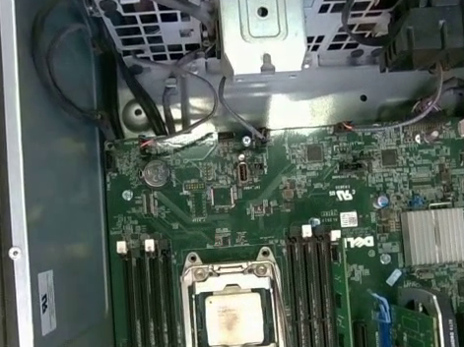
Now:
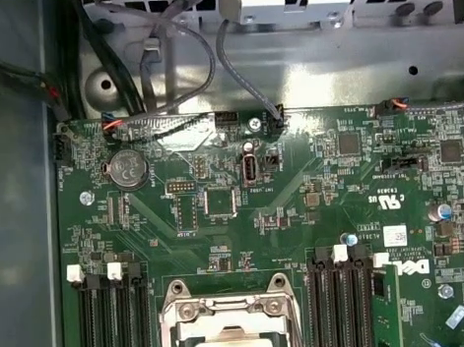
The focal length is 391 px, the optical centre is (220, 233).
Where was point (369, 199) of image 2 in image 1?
[330, 193]
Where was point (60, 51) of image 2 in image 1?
[105, 88]
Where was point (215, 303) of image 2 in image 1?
[219, 268]
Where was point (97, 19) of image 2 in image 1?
[131, 65]
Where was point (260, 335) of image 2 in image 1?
[252, 290]
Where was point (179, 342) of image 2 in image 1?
[195, 295]
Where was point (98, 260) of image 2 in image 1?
[136, 239]
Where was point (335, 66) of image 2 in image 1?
[305, 95]
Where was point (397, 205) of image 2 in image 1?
[350, 197]
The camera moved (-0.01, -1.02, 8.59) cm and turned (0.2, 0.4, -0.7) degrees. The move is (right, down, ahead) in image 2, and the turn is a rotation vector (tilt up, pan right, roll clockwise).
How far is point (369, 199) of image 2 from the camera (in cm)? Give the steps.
Match in image 1: (330, 193)
Lens distortion: small
With the camera's turn undone = (330, 193) rotated by (-0.2, -0.4, 0.7) degrees = (327, 196)
Disparity in x = 327 - 369 = -42 px
Pixels from centre = 327 - 220 = 107 px
Depth = (focal length * move right - pixels from centre * move ahead) / disparity = (391 * (-0.01) - 107 * 8.59) / (-42) = (-3.91 - 919.13) / (-42) = -923.04 / (-42) = 22.0 cm
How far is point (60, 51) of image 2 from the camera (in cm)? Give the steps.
Match in image 1: (105, 88)
Lens distortion: small
With the camera's turn undone = (105, 88) rotated by (-0.2, -0.4, 0.7) degrees = (104, 88)
Disparity in x = 104 - 60 = 44 px
Pixels from centre = 104 - 220 = -116 px
Depth = (focal length * move right - pixels from centre * move ahead) / disparity = (391 * (-0.01) - (-116) * 8.59) / 44 = (-3.91 - (-996.44)) / 44 = 992.53 / 44 = 22.6 cm
